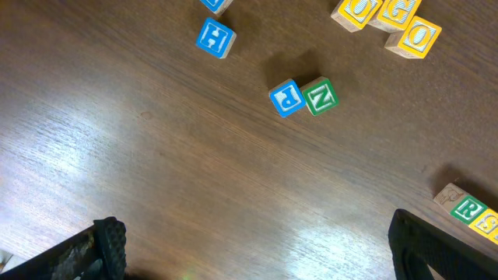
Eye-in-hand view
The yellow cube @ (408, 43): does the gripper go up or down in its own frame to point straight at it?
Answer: up
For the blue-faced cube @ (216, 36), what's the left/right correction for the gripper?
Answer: 3.3 centimeters left
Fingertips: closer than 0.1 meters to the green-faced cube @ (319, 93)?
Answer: no
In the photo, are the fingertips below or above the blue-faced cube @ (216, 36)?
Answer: below
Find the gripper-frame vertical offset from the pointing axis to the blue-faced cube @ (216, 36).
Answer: 5.5 centimeters up
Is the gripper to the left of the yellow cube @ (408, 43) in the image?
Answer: yes
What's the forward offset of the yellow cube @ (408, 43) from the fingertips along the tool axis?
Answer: about 18.8 centimeters
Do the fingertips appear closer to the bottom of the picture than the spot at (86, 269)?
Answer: no
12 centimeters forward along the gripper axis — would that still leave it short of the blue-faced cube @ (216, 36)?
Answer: yes
